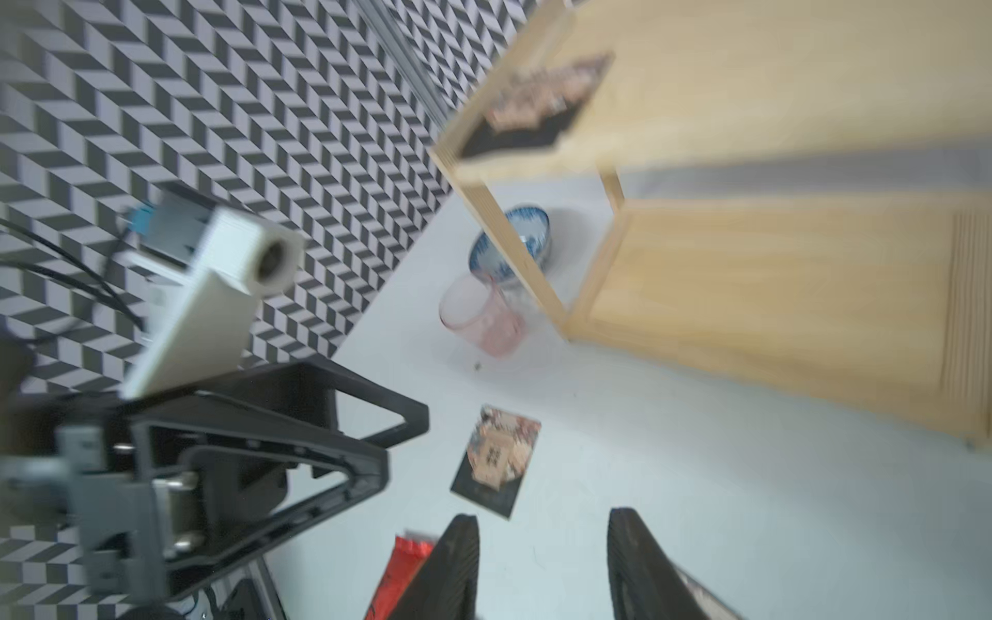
**If I wanted my jaws lined up with the blue-and-white bowl at column 528, row 218, how far would I slide sideways in mm?**
right by 14 millimetres

**Along the gripper's pointing direction, how far is the fingertip plane from the blue-and-white bowl at column 528, row 218 in mm?**
429 millimetres

